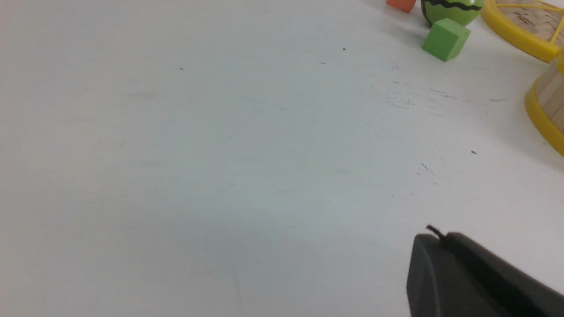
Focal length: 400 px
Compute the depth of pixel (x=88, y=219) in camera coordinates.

0.23 metres.

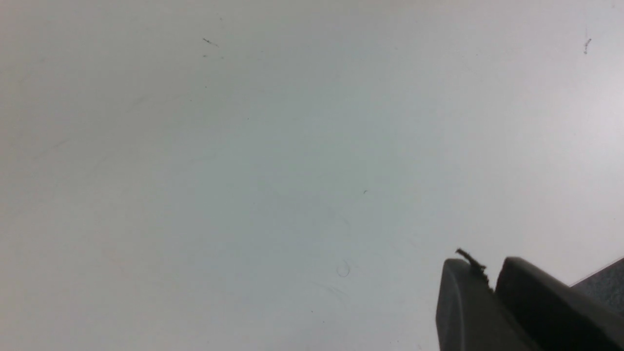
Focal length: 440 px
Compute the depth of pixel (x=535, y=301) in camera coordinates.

0.10 metres.

